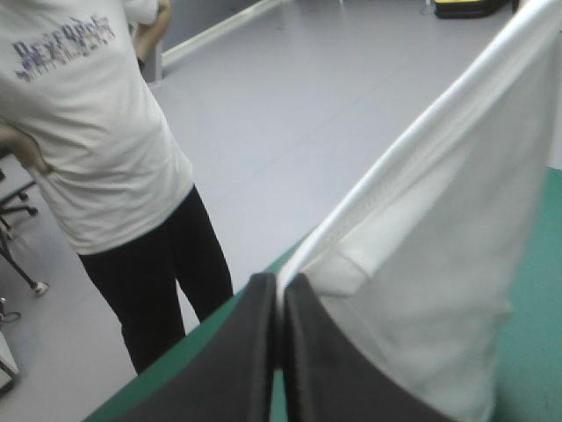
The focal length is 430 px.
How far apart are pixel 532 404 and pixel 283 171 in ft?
7.00

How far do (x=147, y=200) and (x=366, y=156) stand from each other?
1678 millimetres

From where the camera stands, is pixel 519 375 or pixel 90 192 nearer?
pixel 519 375

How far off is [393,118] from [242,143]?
106.3 cm

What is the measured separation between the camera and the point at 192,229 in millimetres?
1230

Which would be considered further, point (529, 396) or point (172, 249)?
point (172, 249)

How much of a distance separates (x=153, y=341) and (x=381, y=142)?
1.76 m

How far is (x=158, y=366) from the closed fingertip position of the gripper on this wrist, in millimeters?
772

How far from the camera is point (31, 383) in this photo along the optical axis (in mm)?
2068

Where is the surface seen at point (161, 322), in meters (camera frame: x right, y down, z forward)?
(-0.312, 0.357, 1.173)

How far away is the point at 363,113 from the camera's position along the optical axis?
2.87m

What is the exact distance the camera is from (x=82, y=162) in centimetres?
88.5

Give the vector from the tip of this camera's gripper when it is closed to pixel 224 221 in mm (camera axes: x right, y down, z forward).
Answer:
(-298, 150, 2300)

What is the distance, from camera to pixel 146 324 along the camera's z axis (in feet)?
3.79

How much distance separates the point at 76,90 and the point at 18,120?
0.410ft

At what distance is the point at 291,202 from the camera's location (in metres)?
2.35

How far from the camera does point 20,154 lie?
86.8 cm

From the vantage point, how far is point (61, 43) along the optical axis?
2.614ft

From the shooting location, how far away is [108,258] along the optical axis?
100.3 centimetres

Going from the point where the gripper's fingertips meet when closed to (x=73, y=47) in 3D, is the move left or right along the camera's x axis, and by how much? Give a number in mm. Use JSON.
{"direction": "left", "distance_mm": 380}

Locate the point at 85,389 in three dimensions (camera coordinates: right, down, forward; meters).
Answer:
(-0.843, 0.878, 1.929)

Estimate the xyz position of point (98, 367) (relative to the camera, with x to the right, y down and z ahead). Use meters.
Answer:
(-0.814, 0.814, 1.999)

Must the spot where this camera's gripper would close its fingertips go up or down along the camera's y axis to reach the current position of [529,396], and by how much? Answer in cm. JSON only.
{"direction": "down", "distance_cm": 23.0}

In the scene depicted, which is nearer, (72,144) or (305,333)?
(305,333)

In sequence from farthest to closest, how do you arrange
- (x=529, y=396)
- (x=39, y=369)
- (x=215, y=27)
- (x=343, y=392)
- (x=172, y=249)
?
(x=215, y=27)
(x=39, y=369)
(x=172, y=249)
(x=529, y=396)
(x=343, y=392)

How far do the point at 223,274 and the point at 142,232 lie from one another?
1.453ft

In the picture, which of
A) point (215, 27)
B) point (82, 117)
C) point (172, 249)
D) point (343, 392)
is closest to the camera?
point (343, 392)
